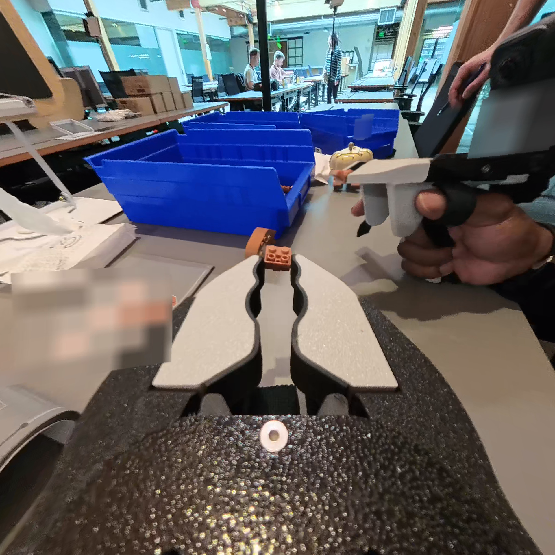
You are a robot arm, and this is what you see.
Depth order question: does the point at (x=281, y=153) come after the blue bin seen at (x=207, y=192) going away from the camera? Return a boolean.
True

Tell me the distance between the brown brick seen at (x=277, y=258) and the blue bin seen at (x=207, y=192). Report lengths in centimetres. No need to be exact.
21 cm

The point at (x=508, y=317) is how far from the camera? Report lengths in centimetres. No need to be exact.
22 cm

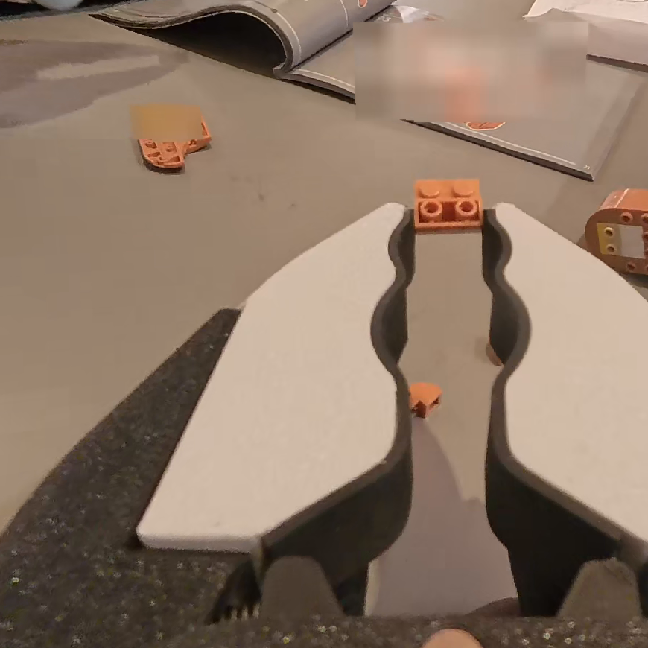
Depth order question: does the similar brick seen at (x=448, y=202) come after the point at (x=362, y=382) going away from the camera? Return a boolean.
True

Tell me the distance between the similar brick seen at (x=448, y=202) and the point at (x=63, y=273). Report lengths in centimetres. No need to be exact.
18 cm

The point at (x=441, y=580) is how far from the camera? Report lengths in centimetres. No need to be exact.
17 cm

